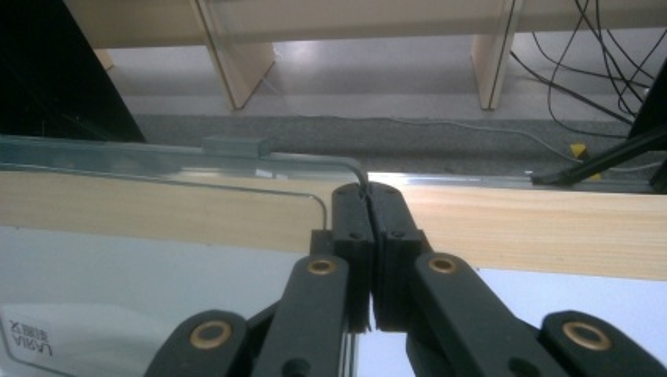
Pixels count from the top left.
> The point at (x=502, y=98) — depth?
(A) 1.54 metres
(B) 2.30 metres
(A) 1.54 metres
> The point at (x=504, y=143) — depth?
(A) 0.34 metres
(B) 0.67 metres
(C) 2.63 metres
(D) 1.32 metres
(D) 1.32 metres
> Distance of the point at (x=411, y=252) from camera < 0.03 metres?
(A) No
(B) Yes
(A) No
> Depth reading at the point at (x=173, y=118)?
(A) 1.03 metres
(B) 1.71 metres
(B) 1.71 metres
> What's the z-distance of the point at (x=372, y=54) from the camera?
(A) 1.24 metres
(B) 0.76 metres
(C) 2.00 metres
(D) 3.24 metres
(C) 2.00 metres
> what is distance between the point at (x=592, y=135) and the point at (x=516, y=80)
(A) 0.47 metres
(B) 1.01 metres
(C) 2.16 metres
(A) 0.47 metres
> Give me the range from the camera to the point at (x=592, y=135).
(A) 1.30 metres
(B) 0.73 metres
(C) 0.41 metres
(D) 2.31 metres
(A) 1.30 metres
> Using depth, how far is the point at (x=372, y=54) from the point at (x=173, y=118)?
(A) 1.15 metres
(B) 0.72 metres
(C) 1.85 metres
(A) 1.15 metres
